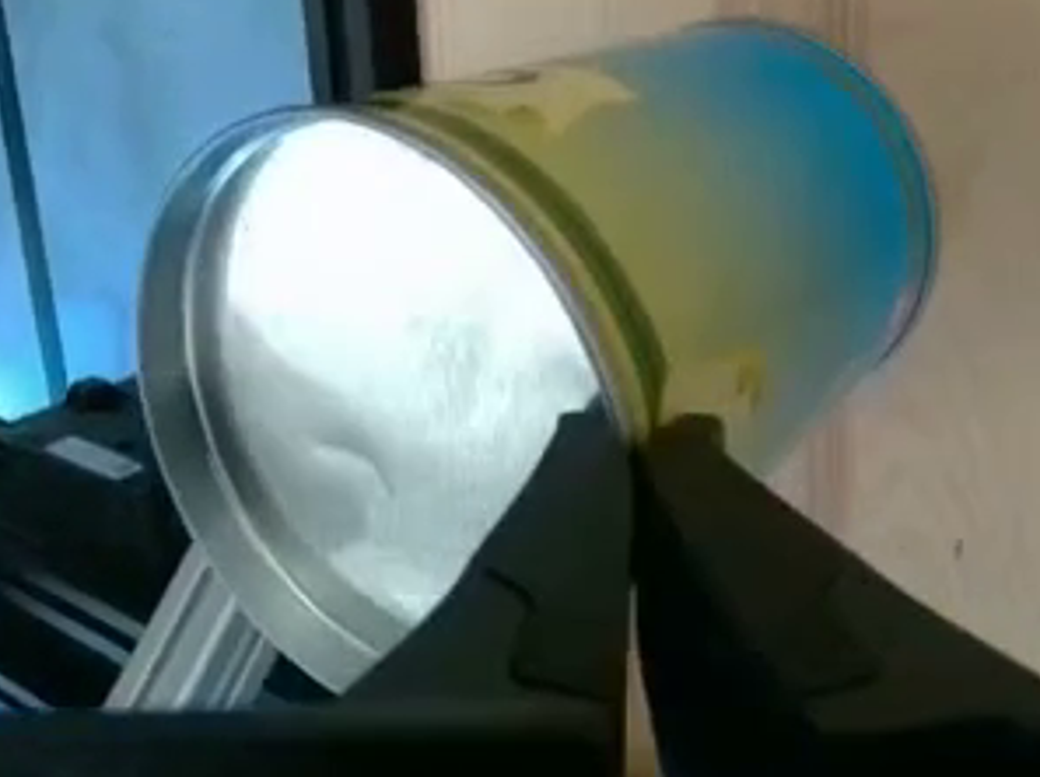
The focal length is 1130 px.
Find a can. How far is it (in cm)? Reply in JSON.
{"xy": [618, 225], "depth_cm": 10.6}
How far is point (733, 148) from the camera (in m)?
0.127
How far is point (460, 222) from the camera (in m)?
0.113
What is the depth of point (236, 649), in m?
0.247
